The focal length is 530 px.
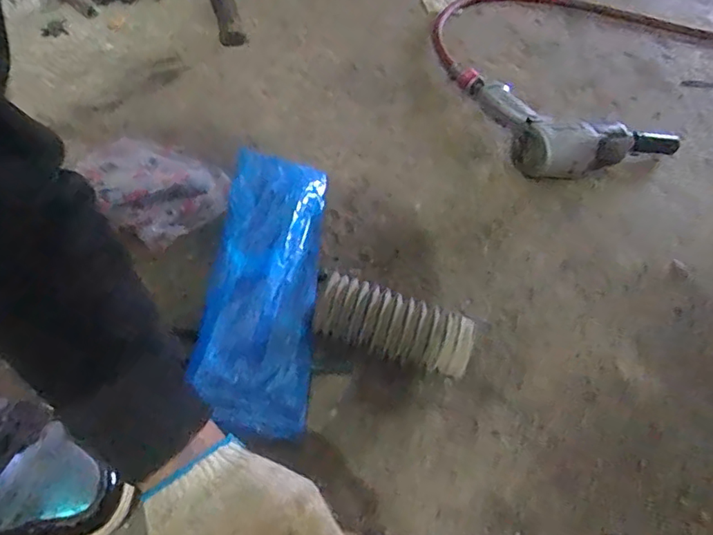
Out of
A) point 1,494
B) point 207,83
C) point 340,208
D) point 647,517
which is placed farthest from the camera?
point 207,83

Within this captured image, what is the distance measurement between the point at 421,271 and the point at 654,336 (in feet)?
0.83

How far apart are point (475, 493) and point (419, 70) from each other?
627 mm

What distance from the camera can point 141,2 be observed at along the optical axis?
2.930 feet

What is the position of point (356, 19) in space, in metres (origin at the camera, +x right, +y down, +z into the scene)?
(0.001, -0.447, 0.956)

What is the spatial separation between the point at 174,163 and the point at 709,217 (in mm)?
651

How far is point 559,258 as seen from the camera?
61.8 centimetres

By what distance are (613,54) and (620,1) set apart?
0.771ft

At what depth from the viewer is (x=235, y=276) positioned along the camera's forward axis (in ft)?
1.72

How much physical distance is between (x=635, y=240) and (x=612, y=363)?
0.18m

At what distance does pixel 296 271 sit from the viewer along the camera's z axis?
1.818 feet

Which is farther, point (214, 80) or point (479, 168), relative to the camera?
point (214, 80)

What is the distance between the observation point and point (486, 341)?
537mm

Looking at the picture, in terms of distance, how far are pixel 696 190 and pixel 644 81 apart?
0.25m

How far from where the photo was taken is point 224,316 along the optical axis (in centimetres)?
49.5

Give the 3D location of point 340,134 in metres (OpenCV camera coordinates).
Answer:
(-0.023, -0.185, 0.739)

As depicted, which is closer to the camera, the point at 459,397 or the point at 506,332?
the point at 459,397

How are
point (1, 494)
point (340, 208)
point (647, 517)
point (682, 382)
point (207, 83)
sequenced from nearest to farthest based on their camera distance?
point (1, 494)
point (647, 517)
point (682, 382)
point (340, 208)
point (207, 83)

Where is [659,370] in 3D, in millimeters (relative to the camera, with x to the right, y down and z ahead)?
(308, 104, 539)

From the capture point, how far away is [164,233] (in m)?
0.57

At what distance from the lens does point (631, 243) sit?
0.64 m

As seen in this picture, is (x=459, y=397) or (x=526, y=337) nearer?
(x=459, y=397)

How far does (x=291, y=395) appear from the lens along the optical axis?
0.47 metres
